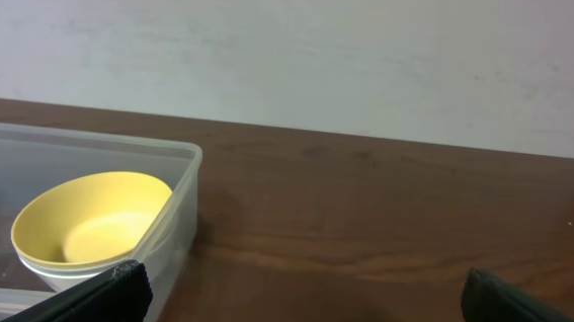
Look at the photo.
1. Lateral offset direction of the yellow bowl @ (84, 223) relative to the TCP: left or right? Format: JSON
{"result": "left"}
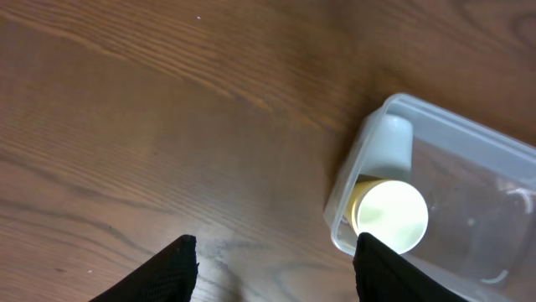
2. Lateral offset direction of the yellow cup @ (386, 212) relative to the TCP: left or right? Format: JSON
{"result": "right"}
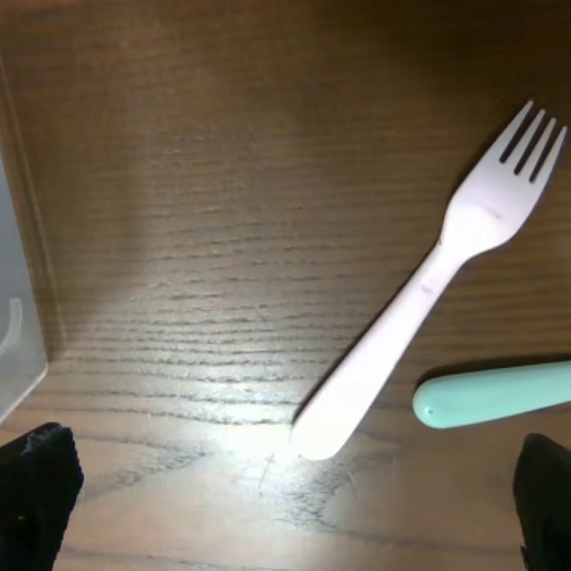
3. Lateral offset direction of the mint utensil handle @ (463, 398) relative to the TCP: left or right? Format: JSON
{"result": "right"}
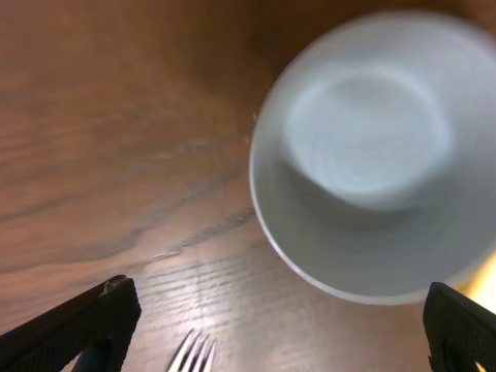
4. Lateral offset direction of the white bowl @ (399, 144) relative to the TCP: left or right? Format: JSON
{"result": "right"}
